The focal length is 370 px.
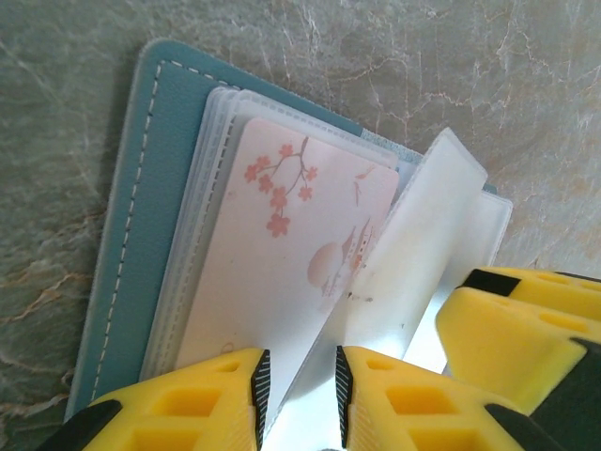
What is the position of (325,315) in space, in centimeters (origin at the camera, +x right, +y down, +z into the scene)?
(0.9, 2.6, 10.7)

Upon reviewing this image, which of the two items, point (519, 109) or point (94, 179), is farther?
point (519, 109)

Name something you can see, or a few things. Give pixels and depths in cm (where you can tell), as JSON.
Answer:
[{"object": "clear sleeve", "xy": [423, 248]}, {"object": "pink card", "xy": [283, 272], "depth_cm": 9.1}]

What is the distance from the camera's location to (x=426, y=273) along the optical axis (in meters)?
0.142

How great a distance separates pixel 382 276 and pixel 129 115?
3.52 inches

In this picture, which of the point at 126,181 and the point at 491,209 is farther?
the point at 491,209

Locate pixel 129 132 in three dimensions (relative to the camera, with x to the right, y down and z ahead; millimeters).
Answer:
(-29, -16, 64)

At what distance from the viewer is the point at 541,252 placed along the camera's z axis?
263 mm

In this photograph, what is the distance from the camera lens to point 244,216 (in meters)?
0.079

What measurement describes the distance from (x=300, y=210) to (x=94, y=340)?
0.051 meters

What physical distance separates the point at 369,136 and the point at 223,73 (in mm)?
47

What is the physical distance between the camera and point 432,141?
0.431 feet

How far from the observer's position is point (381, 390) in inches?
2.68

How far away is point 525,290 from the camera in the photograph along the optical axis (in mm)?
127

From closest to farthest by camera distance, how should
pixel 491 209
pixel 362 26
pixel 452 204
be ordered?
pixel 362 26
pixel 452 204
pixel 491 209

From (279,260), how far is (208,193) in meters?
0.025

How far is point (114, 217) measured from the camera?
0.218ft

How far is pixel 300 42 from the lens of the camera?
3.31 inches
